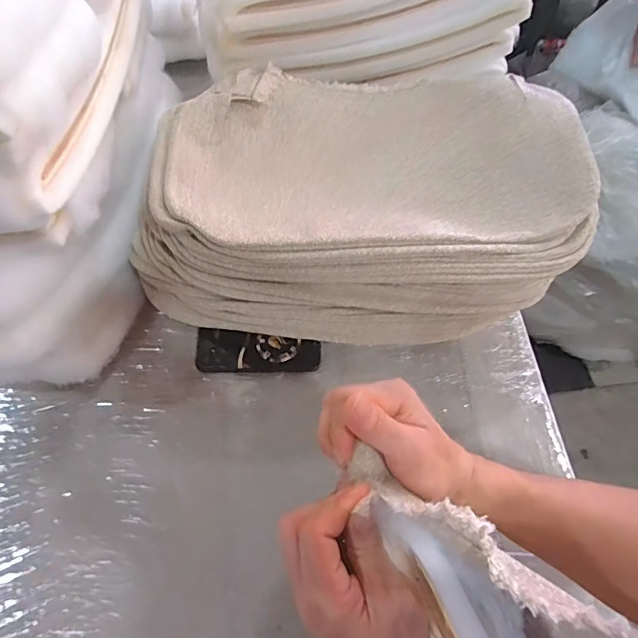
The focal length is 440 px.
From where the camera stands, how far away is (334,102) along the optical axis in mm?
559

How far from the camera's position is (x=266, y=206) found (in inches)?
18.81

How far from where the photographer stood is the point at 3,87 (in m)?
0.286

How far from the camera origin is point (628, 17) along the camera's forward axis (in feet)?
3.342

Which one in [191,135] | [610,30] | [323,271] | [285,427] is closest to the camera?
[323,271]

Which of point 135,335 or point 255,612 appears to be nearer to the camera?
point 255,612

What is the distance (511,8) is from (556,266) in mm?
428

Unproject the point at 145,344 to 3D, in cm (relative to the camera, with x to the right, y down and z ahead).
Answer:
(-23.9, 3.5, 61.0)

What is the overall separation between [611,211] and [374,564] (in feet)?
3.033

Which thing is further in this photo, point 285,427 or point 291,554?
point 285,427

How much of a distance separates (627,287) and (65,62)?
3.561 feet

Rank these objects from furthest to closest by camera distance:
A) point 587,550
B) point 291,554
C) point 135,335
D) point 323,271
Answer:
point 135,335 > point 323,271 > point 587,550 > point 291,554

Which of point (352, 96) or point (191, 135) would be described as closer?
point (191, 135)

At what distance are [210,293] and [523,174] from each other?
37.3 centimetres

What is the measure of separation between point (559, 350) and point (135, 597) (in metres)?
1.208

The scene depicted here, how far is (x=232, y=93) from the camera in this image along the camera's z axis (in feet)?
1.657

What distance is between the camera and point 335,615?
272 mm

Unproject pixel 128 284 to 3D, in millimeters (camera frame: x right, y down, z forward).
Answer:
(-251, -45, 581)

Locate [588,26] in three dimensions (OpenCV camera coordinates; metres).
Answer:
(0.678, -0.736, 1.117)

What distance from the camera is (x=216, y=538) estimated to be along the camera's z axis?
1.662 feet

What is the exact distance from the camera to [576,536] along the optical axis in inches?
12.89

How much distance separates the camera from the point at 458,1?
0.602 metres

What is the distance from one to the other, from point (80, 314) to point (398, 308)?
1.215ft
